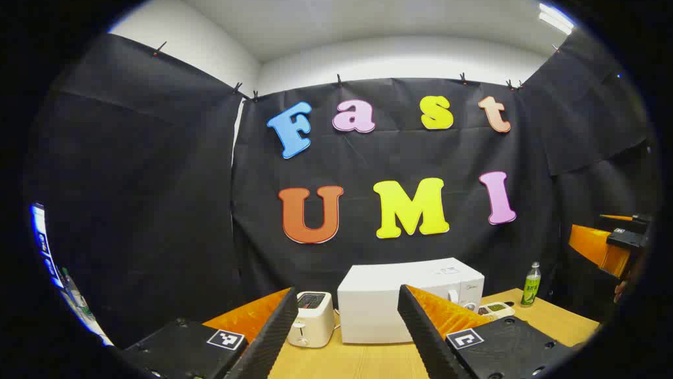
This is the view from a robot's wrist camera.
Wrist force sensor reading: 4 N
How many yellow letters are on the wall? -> Two
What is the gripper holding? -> The gripper isn't holding anything.
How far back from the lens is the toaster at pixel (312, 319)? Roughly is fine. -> Around 446 mm
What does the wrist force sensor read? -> 4 N
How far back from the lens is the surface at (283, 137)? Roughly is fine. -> Around 1048 mm
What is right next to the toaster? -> A white microwave is next to the toaster.
